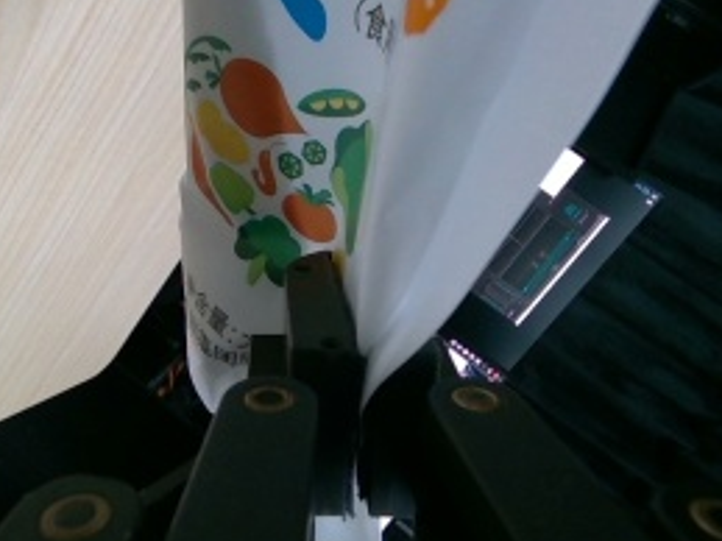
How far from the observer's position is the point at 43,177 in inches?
11.49

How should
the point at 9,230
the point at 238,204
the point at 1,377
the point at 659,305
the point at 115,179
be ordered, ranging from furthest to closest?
the point at 659,305 → the point at 1,377 → the point at 115,179 → the point at 9,230 → the point at 238,204

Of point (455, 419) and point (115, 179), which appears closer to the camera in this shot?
point (455, 419)

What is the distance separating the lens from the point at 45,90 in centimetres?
25.4

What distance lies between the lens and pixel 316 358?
0.263 ft

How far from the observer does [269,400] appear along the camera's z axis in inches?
2.78

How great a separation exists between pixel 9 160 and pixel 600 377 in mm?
1660

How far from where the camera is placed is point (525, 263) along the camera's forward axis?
1451 mm

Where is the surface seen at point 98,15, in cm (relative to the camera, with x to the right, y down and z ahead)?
(-11.6, -11.4, 25.5)

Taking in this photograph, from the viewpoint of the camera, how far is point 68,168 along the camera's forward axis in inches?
12.09

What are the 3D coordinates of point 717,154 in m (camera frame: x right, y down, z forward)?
(0.848, -0.279, 1.561)

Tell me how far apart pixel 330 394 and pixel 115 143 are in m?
0.301

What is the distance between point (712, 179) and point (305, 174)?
1697 mm

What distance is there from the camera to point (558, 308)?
4.849ft

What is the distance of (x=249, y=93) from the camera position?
11.3 centimetres

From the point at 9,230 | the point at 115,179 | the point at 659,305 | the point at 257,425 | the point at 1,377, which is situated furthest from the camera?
the point at 659,305

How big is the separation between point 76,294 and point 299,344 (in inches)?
15.19

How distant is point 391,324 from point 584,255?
4.767 feet

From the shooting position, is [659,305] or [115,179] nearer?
[115,179]

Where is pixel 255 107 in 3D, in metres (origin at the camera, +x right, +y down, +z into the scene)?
(-0.020, -0.031, 0.114)

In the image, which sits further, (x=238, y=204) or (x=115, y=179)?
(x=115, y=179)

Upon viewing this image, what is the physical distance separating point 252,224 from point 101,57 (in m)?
0.195

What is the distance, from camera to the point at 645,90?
54.58 inches
